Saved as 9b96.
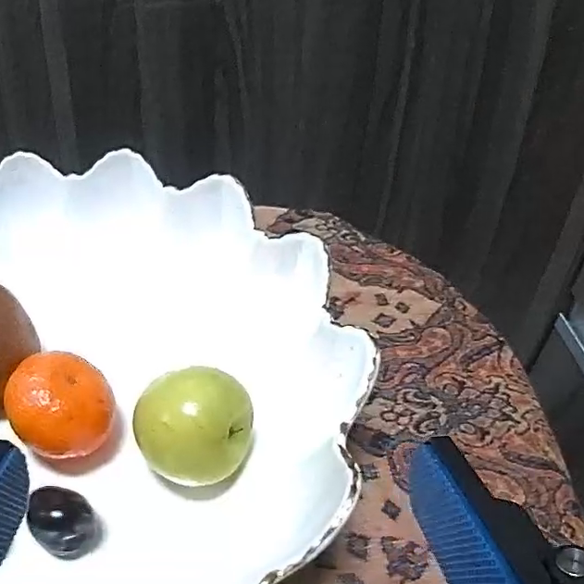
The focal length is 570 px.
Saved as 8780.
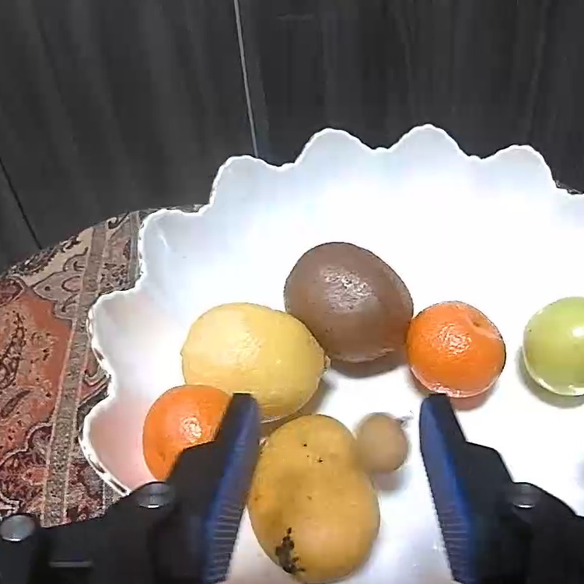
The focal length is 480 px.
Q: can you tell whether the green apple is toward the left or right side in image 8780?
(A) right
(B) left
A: A
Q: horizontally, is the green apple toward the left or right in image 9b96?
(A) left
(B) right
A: A
